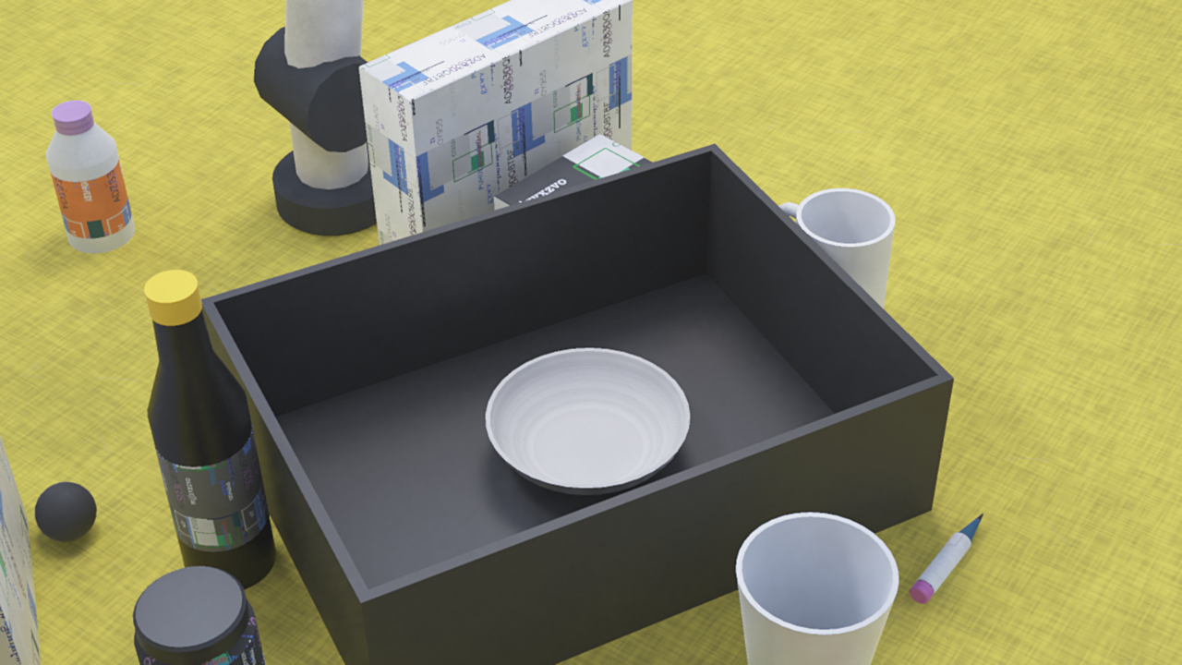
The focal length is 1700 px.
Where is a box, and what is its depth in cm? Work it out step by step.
Pixel: (492, 106)
Edge pixels: (370, 162), (632, 49)
Span in pixels = √((632 − 370)² + (162 − 49)²) = 285 px
Physical span ≈ 23.2 cm
Distance = focal length × physical span / span in pixels = 1700 × 23.2 / 285 = 138.4 cm
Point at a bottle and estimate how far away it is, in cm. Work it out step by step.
Pixel: (205, 441)
Edge pixels: (153, 442), (250, 419)
Span in pixels = √((250 − 153)² + (442 − 419)²) = 100 px
Physical span ≈ 5.9 cm
Distance = focal length × physical span / span in pixels = 1700 × 5.9 / 100 = 100.3 cm
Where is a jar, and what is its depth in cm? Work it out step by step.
Pixel: (196, 621)
Edge pixels: (133, 615), (254, 615)
Span in pixels = 254 − 133 = 121 px
Physical span ≈ 6.5 cm
Distance = focal length × physical span / span in pixels = 1700 × 6.5 / 121 = 91.3 cm
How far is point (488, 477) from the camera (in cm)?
117.3
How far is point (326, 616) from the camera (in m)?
1.062
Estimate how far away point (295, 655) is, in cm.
106.0
